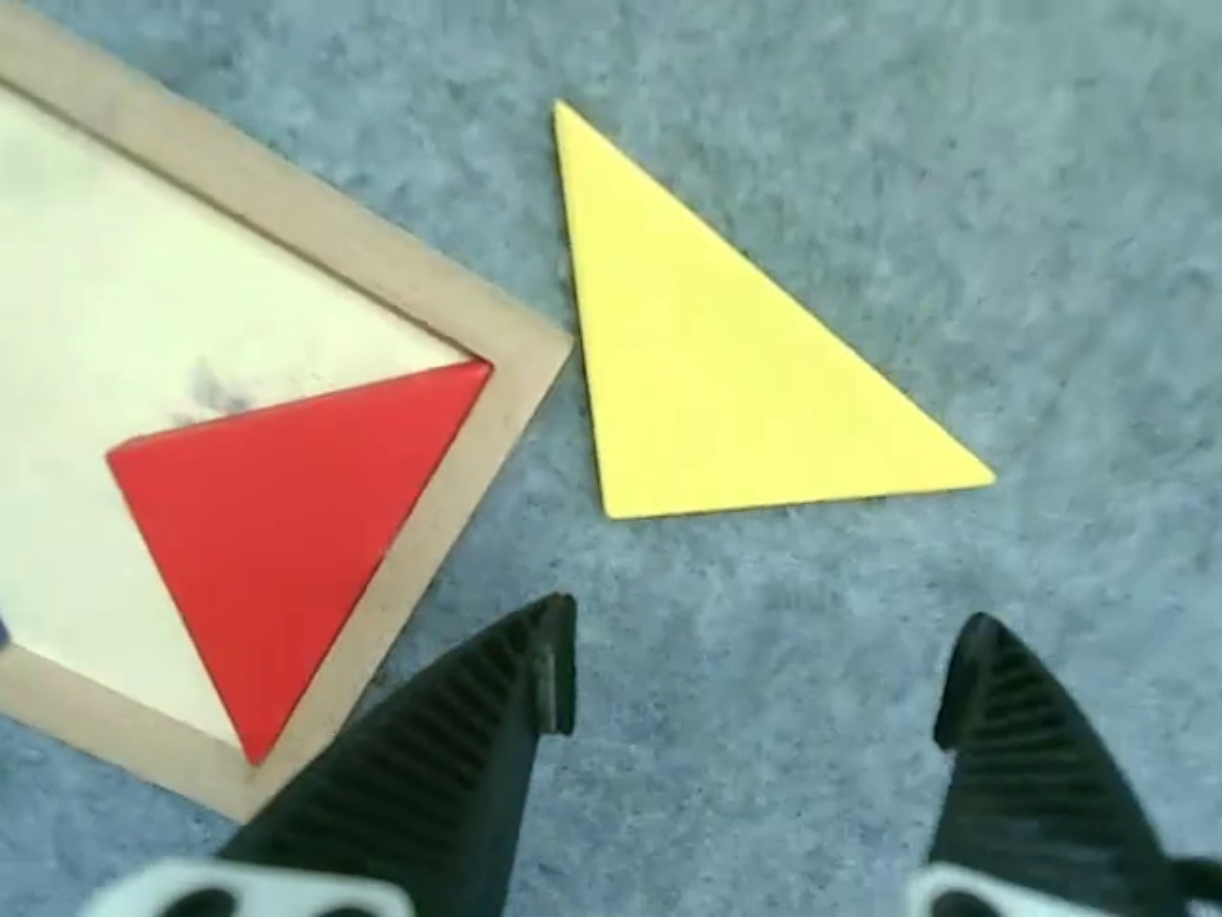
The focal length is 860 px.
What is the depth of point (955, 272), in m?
0.15
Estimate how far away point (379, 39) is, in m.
0.14
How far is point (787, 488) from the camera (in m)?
0.15
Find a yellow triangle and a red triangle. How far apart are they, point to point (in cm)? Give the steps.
Yellow triangle: at (728, 402), depth: about 14.8 cm
Red triangle: at (270, 511), depth: about 15.1 cm
Difference in the image plane: about 8.2 cm
Depth difference = 15.1 - 14.8 = 0.3 cm
Distance = sqrt(difference in the image plane^2 + depth difference^2) = sqrt(8.2^2 + 0.3^2) = 8.2 cm
